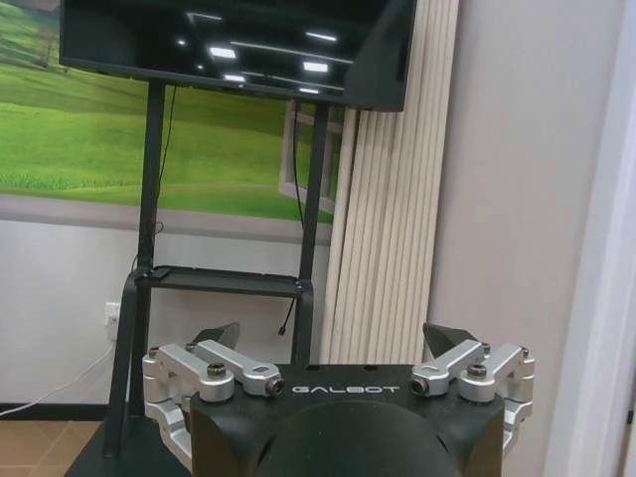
Depth-wise, the surface at (273,293) or the surface at (242,202): which comes first?
1: the surface at (242,202) 2: the surface at (273,293)
=> 2
Calculate the distance from the surface at (273,293) to the surface at (571,380).
1: 719 millimetres 2: 1538 millimetres 3: 492 millimetres 4: 1052 millimetres
=> 1
depth of the surface at (442,38) relative to the surface at (66,40), how much more
1: 1171 millimetres 2: 720 millimetres 3: 272 millimetres 4: 443 millimetres
=> 3
Estimate depth: the surface at (360,38).
1: 1094 millimetres 2: 2332 millimetres
=> 1
Tell me how far into the scene the surface at (571,380) sits, measured from the camera.
1: 775 millimetres 2: 1882 millimetres 3: 1208 millimetres 4: 497 millimetres
=> 1
Please compute the straight-line distance between the surface at (66,40) and the surface at (354,312).
1: 542 millimetres 2: 1121 millimetres
=> 2
For the log: distance between the surface at (360,38) and the surface at (242,202)?
1: 632 millimetres 2: 321 millimetres
=> 1
